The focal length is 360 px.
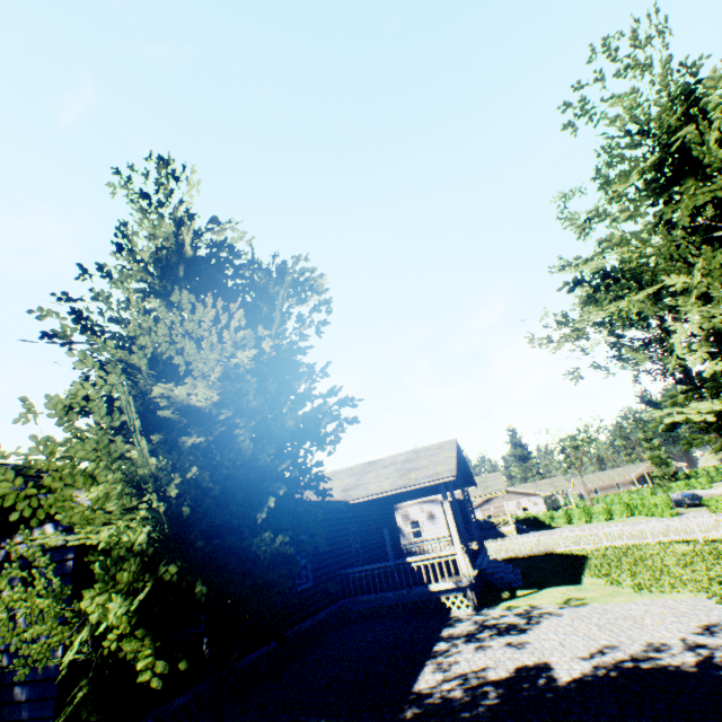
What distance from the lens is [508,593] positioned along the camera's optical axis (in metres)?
13.8

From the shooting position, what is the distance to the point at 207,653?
3605 mm

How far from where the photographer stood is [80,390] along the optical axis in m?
3.37

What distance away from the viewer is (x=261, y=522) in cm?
349

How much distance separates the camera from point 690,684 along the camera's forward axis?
6.29 m

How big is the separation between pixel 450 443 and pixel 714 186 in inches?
634

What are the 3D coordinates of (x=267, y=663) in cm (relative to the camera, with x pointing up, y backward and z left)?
(-861, -1026, 264)

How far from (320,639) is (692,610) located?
35.0ft

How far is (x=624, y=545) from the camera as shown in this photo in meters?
21.7

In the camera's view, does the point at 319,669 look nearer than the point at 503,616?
Yes

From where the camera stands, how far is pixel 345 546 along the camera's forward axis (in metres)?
15.7

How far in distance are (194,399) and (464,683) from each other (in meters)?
8.04

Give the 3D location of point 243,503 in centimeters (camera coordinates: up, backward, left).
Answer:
(-139, -352, 115)

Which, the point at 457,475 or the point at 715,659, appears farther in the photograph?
the point at 457,475

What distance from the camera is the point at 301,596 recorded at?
11672mm

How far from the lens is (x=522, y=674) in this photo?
7379 mm

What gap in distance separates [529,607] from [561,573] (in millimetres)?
5430

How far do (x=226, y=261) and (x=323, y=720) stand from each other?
8.11 metres

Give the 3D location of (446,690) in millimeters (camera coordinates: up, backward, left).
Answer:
(-6456, -7062, -1666)

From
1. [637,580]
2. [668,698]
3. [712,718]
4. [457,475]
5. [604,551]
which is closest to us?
[712,718]

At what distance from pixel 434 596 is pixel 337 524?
4803mm

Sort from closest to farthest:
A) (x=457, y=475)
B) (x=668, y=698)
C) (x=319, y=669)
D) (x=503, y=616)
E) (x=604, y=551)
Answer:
(x=668, y=698), (x=319, y=669), (x=503, y=616), (x=457, y=475), (x=604, y=551)

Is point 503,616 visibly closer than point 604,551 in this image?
Yes
